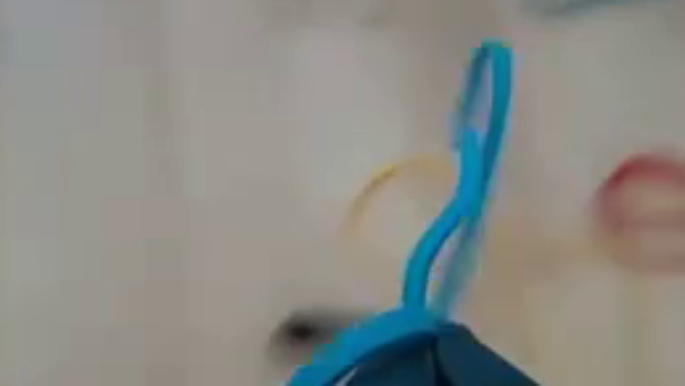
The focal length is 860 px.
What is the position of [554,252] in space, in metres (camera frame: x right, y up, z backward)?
(0.076, -0.022, -0.309)

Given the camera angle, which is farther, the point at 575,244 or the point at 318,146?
the point at 318,146

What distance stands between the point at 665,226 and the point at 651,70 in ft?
0.198

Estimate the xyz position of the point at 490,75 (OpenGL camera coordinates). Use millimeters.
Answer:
(57, 46, -337)

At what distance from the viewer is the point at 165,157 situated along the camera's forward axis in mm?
361

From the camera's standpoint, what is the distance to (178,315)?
1.102ft

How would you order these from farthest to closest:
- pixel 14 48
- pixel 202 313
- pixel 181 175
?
pixel 14 48 > pixel 181 175 > pixel 202 313

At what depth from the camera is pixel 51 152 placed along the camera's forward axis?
376mm

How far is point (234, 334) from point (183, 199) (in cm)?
6.2

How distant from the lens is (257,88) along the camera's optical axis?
36.1 centimetres

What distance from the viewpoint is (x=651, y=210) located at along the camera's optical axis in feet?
1.001

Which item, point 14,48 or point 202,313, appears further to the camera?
point 14,48

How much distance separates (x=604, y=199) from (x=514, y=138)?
4.0 cm

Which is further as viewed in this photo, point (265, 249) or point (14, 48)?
point (14, 48)

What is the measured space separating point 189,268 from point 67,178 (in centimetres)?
7.4

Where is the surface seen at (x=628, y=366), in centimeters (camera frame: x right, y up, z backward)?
(9.6, -5.9, -29.0)

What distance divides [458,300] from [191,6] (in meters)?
0.179

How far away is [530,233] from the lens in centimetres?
31.3

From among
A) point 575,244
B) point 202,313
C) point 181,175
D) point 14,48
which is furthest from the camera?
point 14,48

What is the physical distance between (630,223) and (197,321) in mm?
166

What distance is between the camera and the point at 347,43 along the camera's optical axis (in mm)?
357

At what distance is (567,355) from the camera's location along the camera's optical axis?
296 mm

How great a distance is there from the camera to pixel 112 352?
0.338 m
